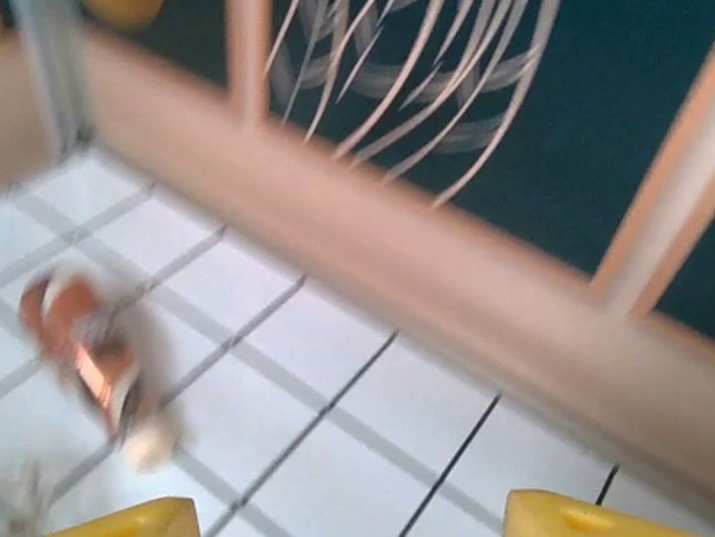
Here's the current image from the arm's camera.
Taking depth into account, the brown bottle at pixel (86,355) and the back rail at pixel (466,317) are 12.1 in apart.
The brown bottle at pixel (86,355) sits 17.3 in from the camera.
A string stretched from the spot at pixel (452,269) to the spot at pixel (592,366) would measure 5.3 in.
The distance between the camera and the back rail at pixel (466,317) comes out to 21.8 in.
The depth of the spot at pixel (566,465) is 18.8 in.
The distance from the camera to the spot at pixel (321,316) is 22.0 in.
Straight-line distance, the spot at pixel (180,194) to the spot at pixel (262,133): 5.1 in.
In the depth comparison of the spot at pixel (262,133) and the spot at pixel (592,366), the closer one is the spot at pixel (592,366).
